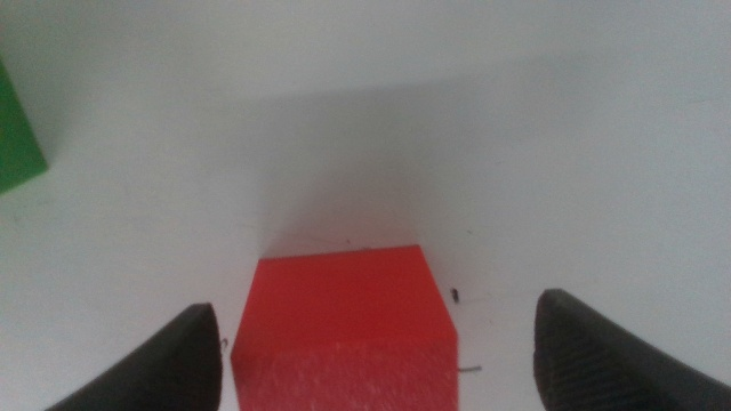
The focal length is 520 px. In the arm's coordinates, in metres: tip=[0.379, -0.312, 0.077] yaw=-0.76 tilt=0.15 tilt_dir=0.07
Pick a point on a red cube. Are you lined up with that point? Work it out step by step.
Red cube: pixel (346, 343)
Where the gripper would land: (387, 332)
Error right in the image ≈ -0.009 m
Error up in the image ≈ 0.002 m
Image right, in the arm's axes = (cos(yaw), sin(yaw)) = (cos(-0.76), sin(-0.76)) = (0.725, -0.689)
Image up, in the arm's axes = (-sin(yaw), cos(yaw)) = (0.689, 0.725)
Move = error right × image right + error up × image up = -0.009 × (0.725, -0.689) + 0.002 × (0.689, 0.725) = (-0.005, 0.008) m
Target = tip + move = (0.379, -0.312) + (-0.005, 0.008) = (0.374, -0.304) m
Distance to move = √((-0.005)² + 0.008²) = 0.009 m
Lined up (within 0.02 m)? 0.009 < 0.02, so yes
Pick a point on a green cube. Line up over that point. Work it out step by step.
Green cube: pixel (24, 164)
Where the gripper would land: (387, 332)
Error right in the image ≈ -0.087 m
Error up in the image ≈ 0.039 m
Image right, in the arm's axes = (cos(yaw), sin(yaw)) = (cos(-0.76), sin(-0.76)) = (0.725, -0.689)
Image up, in the arm's axes = (-sin(yaw), cos(yaw)) = (0.689, 0.725)
Move = error right × image right + error up × image up = -0.087 × (0.725, -0.689) + 0.039 × (0.689, 0.725) = (-0.036, 0.088) m
Target = tip + move = (0.379, -0.312) + (-0.036, 0.088) = (0.343, -0.224) m
Distance to move = √((-0.036)² + 0.088²) = 0.095 m
Already lined up (within 0.02 m)? 0.095 ≥ 0.02, so no
